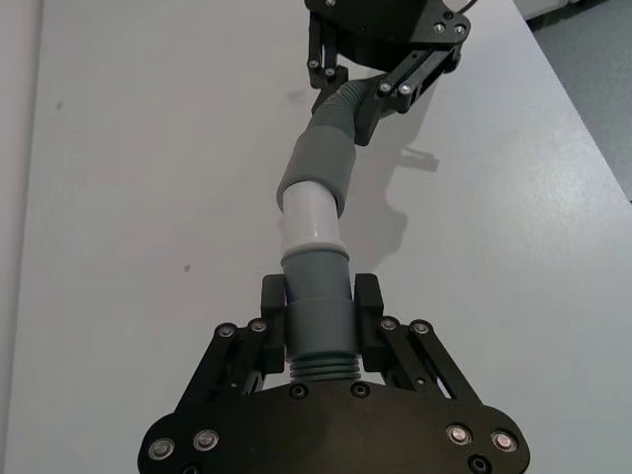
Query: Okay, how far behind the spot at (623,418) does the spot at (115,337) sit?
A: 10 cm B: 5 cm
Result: B
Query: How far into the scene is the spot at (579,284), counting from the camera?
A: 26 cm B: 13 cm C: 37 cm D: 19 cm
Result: A
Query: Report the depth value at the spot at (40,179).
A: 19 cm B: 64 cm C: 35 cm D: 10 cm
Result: C
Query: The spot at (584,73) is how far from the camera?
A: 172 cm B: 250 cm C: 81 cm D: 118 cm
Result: D
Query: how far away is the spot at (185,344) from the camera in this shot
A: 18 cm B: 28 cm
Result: B
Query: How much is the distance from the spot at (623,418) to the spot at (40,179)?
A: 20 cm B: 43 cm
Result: B
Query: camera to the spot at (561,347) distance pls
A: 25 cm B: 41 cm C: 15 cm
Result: A
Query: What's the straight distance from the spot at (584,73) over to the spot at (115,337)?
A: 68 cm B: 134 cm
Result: B
